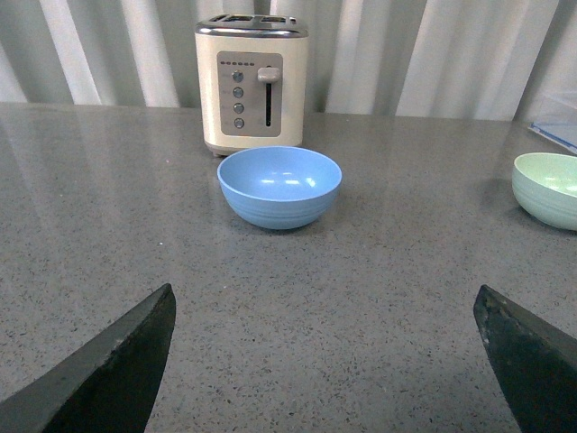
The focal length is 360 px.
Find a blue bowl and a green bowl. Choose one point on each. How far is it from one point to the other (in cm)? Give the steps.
Blue bowl: pixel (280, 187), depth ~ 45.2 cm
Green bowl: pixel (549, 188), depth ~ 38.1 cm
Difference in the image plane ~ 28.9 cm
Depth difference = 45.2 - 38.1 = 7.1 cm
Total distance = sqrt(difference in the image plane**2 + depth difference**2) = sqrt(28.9**2 + 7.1**2) = 29.8 cm
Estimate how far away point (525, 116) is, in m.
0.804
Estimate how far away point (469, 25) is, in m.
0.700
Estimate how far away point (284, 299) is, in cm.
30.5
